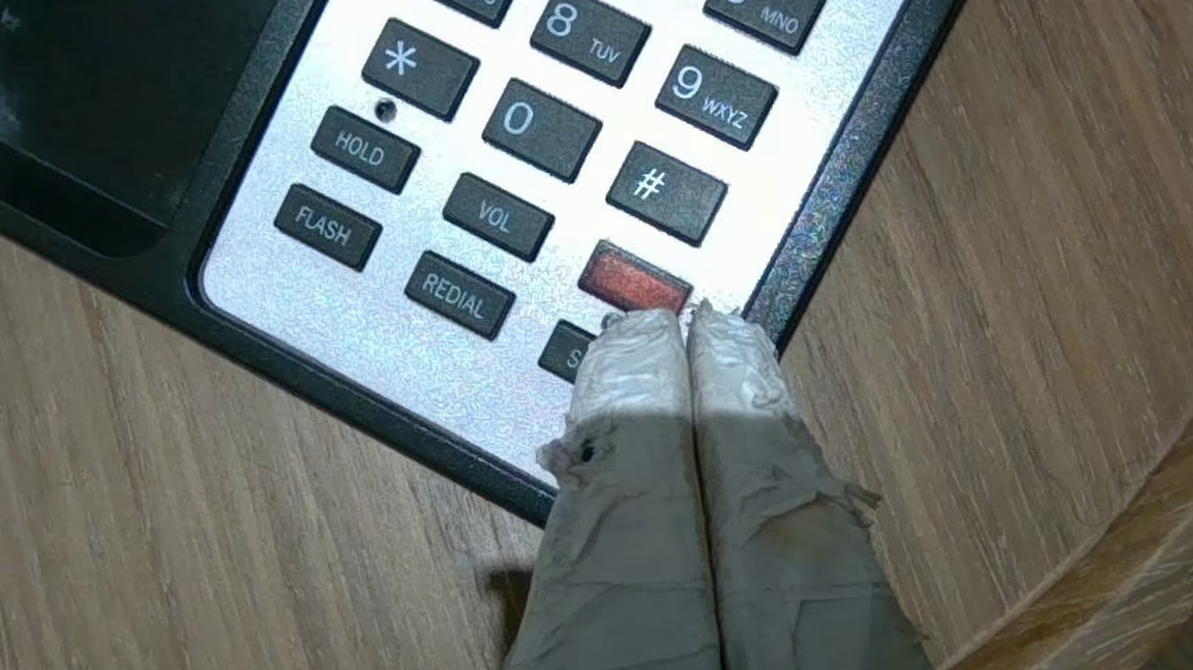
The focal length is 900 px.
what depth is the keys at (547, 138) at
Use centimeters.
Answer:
12.8 centimeters
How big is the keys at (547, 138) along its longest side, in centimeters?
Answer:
1.5 centimeters
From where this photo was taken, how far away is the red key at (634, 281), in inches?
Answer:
5.1 inches
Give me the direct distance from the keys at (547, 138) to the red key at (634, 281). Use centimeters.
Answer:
2.4 centimeters
